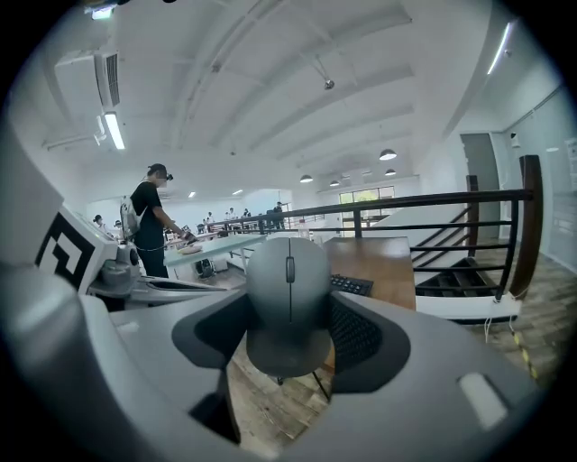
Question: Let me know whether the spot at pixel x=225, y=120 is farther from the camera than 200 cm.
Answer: Yep

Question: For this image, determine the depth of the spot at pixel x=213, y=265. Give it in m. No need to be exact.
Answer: About 2.42 m

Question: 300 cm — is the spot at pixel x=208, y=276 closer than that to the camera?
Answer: Yep

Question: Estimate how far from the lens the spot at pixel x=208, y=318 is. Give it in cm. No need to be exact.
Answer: About 5 cm

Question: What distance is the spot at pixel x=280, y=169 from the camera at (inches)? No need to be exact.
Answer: About 225 in

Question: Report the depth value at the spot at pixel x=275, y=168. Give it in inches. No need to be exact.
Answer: About 219 in

